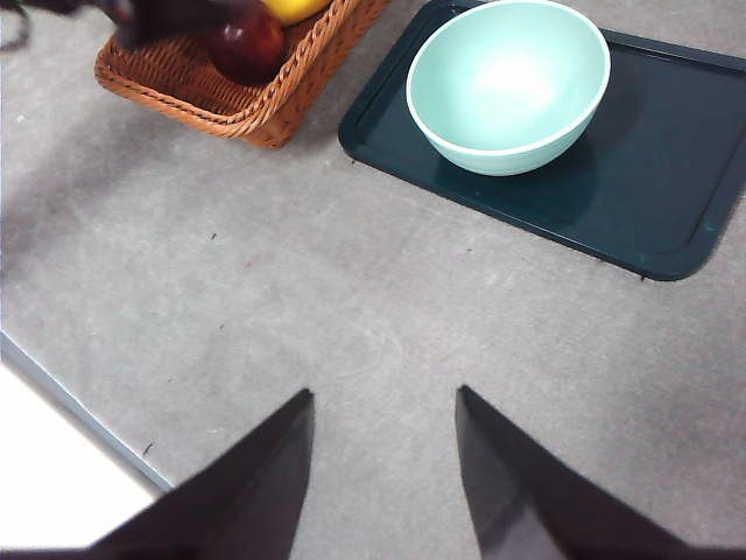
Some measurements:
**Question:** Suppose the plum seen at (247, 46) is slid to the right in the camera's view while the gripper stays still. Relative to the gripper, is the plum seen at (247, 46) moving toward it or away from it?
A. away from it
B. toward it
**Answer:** B

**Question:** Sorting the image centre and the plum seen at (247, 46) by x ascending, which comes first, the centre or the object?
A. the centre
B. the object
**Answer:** B

